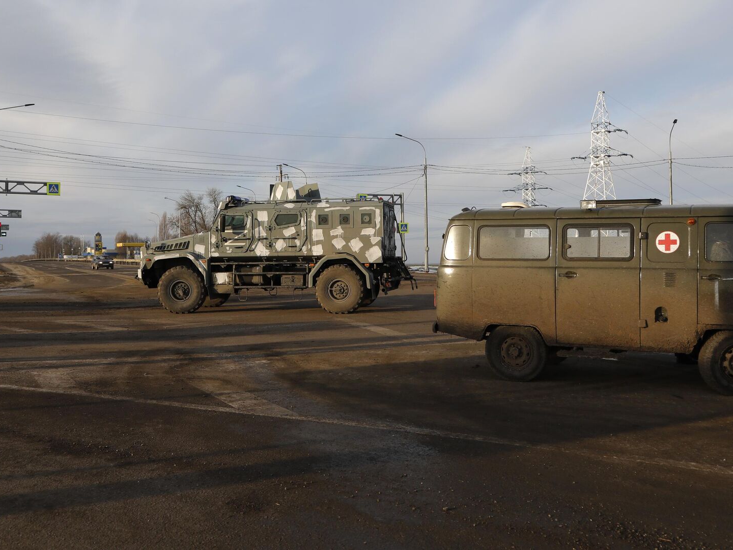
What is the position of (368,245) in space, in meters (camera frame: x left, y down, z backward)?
(-0.06, -0.78, -16.08)

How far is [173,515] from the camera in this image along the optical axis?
12.3 feet

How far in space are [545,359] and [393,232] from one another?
9.91m

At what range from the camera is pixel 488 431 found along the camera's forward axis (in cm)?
558

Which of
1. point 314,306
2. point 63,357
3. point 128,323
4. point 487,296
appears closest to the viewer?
point 487,296

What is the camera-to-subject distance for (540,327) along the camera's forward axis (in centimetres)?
762

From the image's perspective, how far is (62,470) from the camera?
449 cm

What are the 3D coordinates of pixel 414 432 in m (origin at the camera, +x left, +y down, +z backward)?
(-0.43, 1.42, -5.54)

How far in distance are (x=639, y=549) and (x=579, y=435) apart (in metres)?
2.17

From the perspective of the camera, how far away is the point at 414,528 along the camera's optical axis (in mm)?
3591

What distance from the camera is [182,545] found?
11.0ft

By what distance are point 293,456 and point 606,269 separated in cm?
446

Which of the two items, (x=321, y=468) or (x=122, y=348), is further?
(x=122, y=348)

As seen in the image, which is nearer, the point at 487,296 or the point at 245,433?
the point at 245,433

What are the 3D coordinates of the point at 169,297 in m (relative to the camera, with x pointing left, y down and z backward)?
(5.30, 0.61, -16.53)

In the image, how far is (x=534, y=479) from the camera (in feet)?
14.3

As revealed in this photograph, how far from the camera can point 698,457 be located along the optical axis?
489cm

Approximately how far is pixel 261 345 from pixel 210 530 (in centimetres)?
748

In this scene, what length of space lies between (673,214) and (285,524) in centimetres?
574

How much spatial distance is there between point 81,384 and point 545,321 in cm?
574

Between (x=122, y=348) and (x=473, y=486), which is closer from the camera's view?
(x=473, y=486)

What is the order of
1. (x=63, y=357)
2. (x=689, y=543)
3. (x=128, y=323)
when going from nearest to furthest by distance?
(x=689, y=543), (x=63, y=357), (x=128, y=323)

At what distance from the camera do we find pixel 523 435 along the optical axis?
17.9ft
